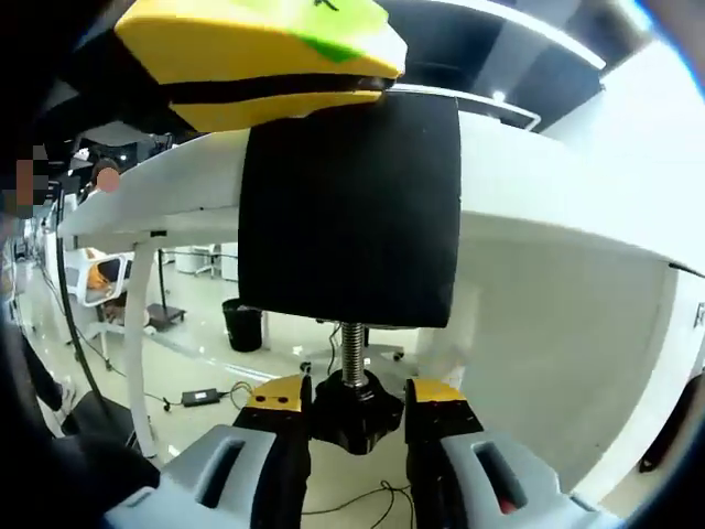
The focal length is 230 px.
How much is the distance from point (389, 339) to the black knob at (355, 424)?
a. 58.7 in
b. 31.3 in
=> a
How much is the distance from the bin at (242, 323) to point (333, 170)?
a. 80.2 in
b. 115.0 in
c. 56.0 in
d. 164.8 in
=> c
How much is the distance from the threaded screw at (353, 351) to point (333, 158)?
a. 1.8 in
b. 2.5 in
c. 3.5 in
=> b
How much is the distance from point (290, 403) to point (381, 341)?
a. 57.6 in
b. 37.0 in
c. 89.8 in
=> a
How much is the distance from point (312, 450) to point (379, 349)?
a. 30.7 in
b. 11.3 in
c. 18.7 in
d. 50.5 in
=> a
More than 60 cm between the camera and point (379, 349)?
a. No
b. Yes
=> b
